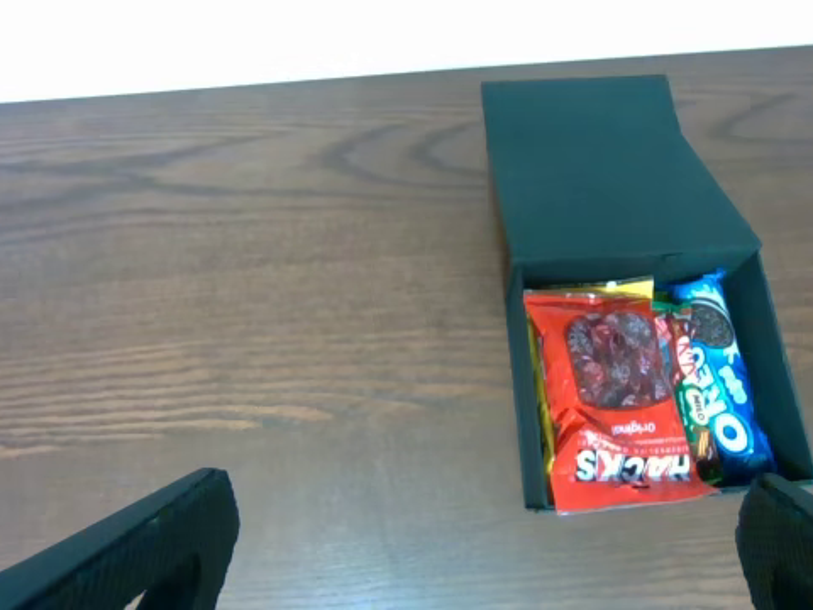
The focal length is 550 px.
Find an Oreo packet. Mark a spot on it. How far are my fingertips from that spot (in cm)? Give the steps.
Where the fingertips would meet: at (478, 499), depth ≈ 9.5 cm
Oreo packet: at (713, 397), depth ≈ 43.1 cm
Ahead = object depth - fingertip depth = 43.1 - 9.5 = 33.6 cm
Right of the fingertips ≈ 18.1 cm
Down from the fingertips ≈ 3.9 cm
Distance = √(ahead² + right² + down²) = √(33.6² + 18.1² + 3.9²) = 38.4 cm
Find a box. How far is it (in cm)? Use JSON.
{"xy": [617, 209], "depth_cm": 46.4}
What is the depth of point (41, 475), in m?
0.435
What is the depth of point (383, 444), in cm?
45.3
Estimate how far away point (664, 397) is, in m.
0.395
